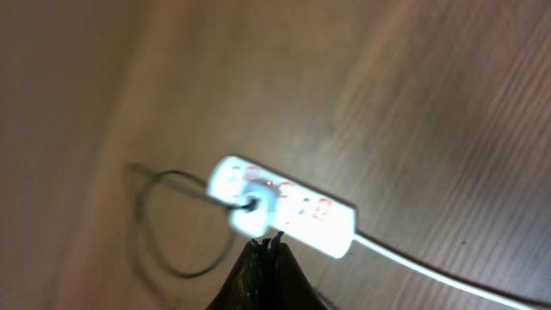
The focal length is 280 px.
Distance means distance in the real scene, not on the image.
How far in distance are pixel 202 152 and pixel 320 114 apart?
196 mm

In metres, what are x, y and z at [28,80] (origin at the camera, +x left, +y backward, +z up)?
(0.330, -0.374, 0.099)

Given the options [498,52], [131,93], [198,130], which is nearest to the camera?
[498,52]

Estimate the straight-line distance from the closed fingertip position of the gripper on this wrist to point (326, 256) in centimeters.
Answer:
31.8

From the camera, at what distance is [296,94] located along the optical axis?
0.399 m

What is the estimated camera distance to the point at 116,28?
0.449 m

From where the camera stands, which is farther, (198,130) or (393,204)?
(198,130)

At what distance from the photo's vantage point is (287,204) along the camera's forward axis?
0.378m

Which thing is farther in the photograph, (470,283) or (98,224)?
(98,224)

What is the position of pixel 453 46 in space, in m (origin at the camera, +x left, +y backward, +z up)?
(-0.221, -0.339, 0.132)

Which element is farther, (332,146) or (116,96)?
(116,96)

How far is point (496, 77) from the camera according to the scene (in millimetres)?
324

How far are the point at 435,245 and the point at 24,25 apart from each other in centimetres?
58.1

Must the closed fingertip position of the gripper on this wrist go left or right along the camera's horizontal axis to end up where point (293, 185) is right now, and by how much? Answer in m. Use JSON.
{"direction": "right", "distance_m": 0.028}

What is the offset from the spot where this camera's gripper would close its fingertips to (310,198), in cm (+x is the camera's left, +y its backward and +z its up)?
(-5.0, -27.5, -2.4)

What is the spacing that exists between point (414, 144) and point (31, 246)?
631 millimetres

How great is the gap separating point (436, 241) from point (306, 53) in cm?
29.8

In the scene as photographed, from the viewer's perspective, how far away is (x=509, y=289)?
1.042 feet

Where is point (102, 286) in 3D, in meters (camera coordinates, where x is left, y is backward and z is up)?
(0.318, -0.518, -0.248)

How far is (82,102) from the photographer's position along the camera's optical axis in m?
0.449

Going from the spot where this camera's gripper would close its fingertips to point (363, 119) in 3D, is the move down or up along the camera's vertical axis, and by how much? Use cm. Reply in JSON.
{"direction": "up", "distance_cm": 8.1}

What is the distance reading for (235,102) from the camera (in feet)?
1.409

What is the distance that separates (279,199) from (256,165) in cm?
6.7

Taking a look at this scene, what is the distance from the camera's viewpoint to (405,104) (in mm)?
356

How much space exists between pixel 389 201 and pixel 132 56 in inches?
18.91

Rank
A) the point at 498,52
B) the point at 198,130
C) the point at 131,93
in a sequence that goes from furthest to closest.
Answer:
the point at 131,93 > the point at 198,130 > the point at 498,52

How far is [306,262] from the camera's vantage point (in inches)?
15.52
